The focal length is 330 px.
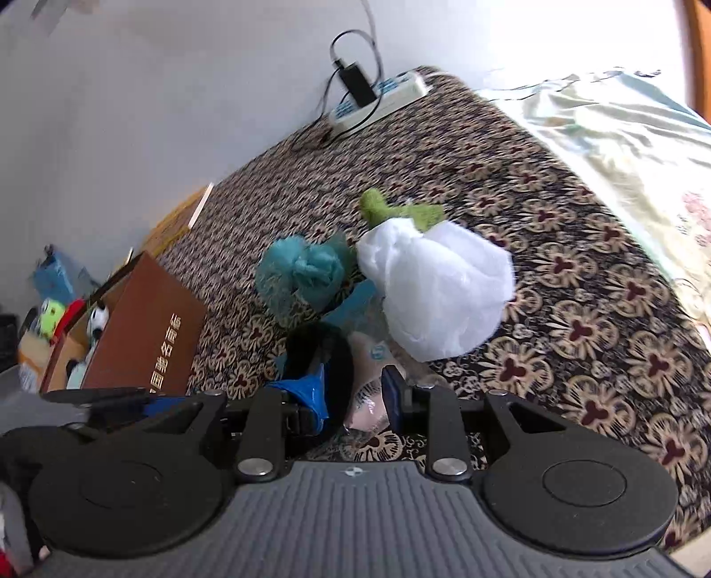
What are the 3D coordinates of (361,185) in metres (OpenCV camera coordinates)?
(0.005, -0.124, 0.382)

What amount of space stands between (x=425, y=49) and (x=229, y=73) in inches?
16.48

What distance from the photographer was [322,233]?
356 millimetres

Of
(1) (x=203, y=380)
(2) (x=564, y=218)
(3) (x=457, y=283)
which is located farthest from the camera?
(1) (x=203, y=380)

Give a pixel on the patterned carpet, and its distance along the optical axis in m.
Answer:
(578, 276), 0.181 m

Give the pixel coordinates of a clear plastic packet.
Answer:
[369, 387]

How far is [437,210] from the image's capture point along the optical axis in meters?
0.256

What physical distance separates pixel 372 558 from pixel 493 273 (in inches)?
4.91

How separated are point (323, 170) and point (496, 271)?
0.380 metres

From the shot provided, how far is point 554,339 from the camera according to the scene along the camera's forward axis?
168 mm

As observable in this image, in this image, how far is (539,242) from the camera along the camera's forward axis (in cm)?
21.1

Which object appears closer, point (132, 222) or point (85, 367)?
point (85, 367)

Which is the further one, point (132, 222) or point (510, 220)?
point (132, 222)

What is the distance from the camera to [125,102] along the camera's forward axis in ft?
1.790

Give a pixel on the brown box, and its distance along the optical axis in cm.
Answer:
(147, 334), 29.4 cm

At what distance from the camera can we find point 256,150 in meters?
0.701

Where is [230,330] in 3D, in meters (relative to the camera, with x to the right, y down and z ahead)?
(-0.135, 0.044, 0.338)

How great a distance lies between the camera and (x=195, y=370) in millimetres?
329

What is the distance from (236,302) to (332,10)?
591 mm

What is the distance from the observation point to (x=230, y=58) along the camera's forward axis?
535 millimetres
